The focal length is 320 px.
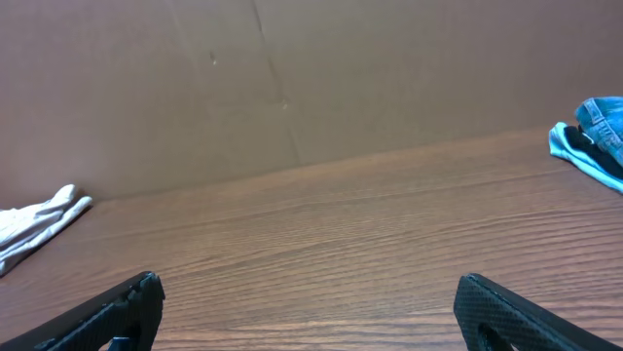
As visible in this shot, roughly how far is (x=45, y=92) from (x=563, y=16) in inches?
36.82

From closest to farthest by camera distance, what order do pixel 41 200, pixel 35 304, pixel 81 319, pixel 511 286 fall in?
pixel 81 319 → pixel 511 286 → pixel 35 304 → pixel 41 200

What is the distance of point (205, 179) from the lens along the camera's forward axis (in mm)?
685

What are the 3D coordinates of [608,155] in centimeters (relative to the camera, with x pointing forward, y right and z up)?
(39.1, 37.5, 2.3)

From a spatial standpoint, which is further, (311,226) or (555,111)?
(555,111)

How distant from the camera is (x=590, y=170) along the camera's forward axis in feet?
1.31

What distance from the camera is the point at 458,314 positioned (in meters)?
0.10

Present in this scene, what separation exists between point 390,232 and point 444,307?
12.3cm

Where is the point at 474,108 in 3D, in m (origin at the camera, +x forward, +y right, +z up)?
(0.558, 0.295, 0.116)

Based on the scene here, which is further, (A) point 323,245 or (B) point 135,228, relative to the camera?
(B) point 135,228

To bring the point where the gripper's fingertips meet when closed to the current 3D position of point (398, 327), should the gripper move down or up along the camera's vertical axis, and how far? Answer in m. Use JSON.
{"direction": "down", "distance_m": 0.101}

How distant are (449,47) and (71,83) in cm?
70.4

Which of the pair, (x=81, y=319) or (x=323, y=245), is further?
(x=323, y=245)

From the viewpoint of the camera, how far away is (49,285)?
47.2 cm

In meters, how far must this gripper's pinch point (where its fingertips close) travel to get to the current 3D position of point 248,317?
0.27

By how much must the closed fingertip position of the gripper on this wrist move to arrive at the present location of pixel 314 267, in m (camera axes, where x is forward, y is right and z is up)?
(0.279, 0.008, -0.075)

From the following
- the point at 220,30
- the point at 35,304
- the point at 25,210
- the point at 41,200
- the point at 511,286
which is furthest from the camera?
the point at 41,200

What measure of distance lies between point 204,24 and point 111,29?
0.17 meters

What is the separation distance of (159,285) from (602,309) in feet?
1.08

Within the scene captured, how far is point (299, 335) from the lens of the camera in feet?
0.97

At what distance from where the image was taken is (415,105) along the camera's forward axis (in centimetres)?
56.7

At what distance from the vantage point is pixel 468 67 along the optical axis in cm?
52.9

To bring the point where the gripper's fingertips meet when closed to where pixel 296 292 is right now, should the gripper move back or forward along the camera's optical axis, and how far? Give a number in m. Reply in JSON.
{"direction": "forward", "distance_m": 0.251}

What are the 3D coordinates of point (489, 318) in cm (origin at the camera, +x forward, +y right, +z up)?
(7.8, 4.5, -3.6)

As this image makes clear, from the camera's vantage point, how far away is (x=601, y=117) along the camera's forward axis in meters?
0.41

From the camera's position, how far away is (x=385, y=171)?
1.784 feet

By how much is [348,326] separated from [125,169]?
24.34 inches
